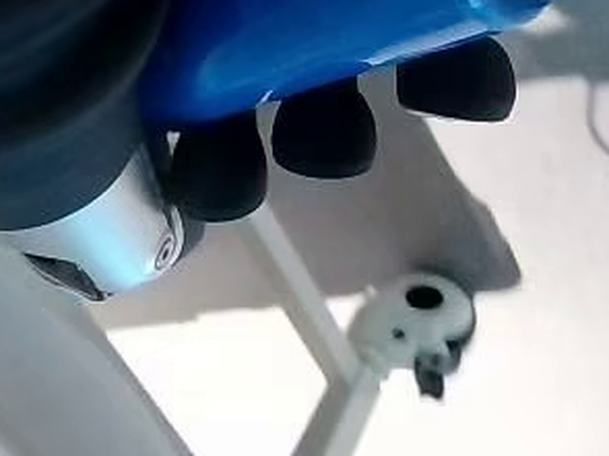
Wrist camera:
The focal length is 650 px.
1. Say the depth of pixel <46, 178>. Use mm.
Approximately 76 millimeters.
2. Which one is more distant from the lens: pixel <34, 89> or pixel <587, 232>?
Pixel <587, 232>.
3. Of pixel <174, 141> and pixel <199, 13>, which lies nearer to the camera?
Pixel <199, 13>.
4. Which of pixel <186, 176> and pixel <605, 192> is at the greater distance from the camera?
Pixel <605, 192>.
5. How much is the distance from pixel <186, 176> to pixel <199, 13>, in mm?
Approximately 41 millimeters.
6. What is the distance between pixel <34, 89> and pixel <605, 192>, measured point to point, in mm?
Approximately 619 millimeters.
